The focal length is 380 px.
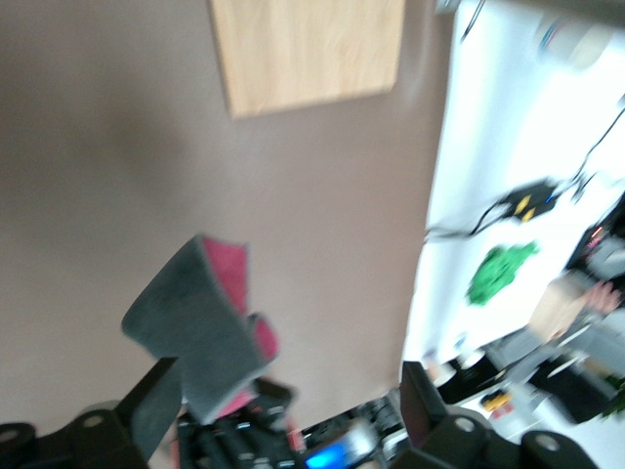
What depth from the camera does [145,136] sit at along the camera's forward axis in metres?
0.461

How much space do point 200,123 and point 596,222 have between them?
1124 millimetres

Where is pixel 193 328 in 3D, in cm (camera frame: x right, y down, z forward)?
(-8.6, 6.4, 26.6)

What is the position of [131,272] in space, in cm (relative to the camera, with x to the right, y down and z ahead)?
(-28.0, 5.1, 57.2)

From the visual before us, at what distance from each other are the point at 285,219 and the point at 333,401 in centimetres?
73.0

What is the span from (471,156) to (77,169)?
2.089 ft

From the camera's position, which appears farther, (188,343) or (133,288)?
(133,288)

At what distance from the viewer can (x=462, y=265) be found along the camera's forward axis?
0.938 m

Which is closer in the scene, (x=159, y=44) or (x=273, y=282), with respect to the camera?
(x=159, y=44)

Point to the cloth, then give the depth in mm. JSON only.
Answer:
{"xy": [194, 322], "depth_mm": 266}

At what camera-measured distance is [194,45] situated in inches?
16.60

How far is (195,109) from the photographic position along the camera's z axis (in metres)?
0.465

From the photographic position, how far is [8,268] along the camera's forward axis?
0.496 meters

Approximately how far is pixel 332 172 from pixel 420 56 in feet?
0.686

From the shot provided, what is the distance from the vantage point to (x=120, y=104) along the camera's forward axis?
42.8 centimetres

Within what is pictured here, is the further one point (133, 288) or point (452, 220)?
point (452, 220)

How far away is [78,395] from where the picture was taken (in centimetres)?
69.6

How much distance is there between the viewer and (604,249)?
1.192m
